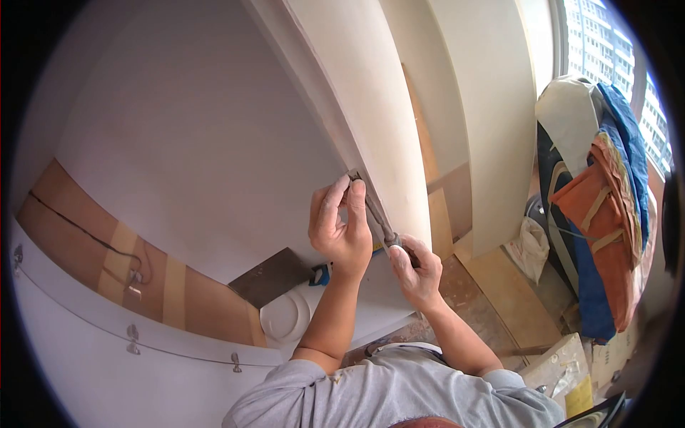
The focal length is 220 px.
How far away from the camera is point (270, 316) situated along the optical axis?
136.1 centimetres

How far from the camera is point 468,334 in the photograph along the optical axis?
34.7 cm

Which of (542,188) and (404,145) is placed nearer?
(404,145)

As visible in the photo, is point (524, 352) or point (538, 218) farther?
point (538, 218)

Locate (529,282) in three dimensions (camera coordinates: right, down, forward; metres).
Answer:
(1.387, 0.455, 1.154)

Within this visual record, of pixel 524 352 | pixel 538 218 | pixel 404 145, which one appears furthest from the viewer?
pixel 538 218

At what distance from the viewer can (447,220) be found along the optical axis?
132.5 centimetres

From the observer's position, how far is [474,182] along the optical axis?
0.997m

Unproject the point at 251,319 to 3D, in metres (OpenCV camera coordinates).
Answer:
(-0.621, 0.664, 1.283)

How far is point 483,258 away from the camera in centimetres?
145.2

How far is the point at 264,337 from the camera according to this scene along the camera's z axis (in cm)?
130.3

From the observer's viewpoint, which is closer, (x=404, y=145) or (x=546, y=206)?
(x=404, y=145)

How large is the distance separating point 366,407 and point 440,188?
1178 millimetres

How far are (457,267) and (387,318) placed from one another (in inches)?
28.23

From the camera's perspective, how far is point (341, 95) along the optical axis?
0.611ft

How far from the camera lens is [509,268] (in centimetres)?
128.2

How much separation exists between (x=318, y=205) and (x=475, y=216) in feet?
4.016

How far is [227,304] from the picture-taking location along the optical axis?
1178mm

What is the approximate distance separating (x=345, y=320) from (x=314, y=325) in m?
0.066

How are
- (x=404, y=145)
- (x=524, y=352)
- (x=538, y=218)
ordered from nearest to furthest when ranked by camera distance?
1. (x=404, y=145)
2. (x=524, y=352)
3. (x=538, y=218)

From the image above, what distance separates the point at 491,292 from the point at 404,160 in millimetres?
1532

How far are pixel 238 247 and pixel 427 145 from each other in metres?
1.240

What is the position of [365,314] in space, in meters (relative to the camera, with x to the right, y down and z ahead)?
(0.125, 0.549, 1.210)
